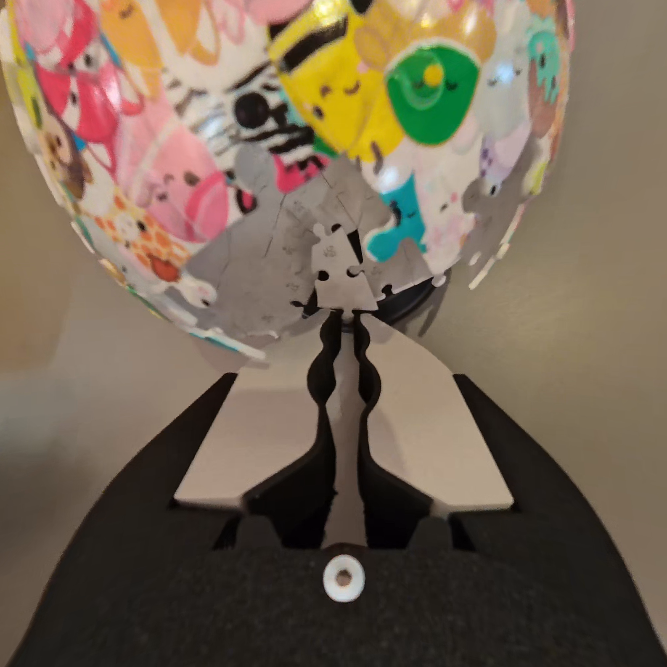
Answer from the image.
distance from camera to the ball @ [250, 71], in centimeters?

4

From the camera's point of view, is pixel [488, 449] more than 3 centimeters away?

yes

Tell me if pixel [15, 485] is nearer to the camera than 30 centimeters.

yes

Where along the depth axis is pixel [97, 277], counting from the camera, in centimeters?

20

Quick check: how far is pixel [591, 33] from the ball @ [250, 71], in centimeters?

20

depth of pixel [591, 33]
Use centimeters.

16

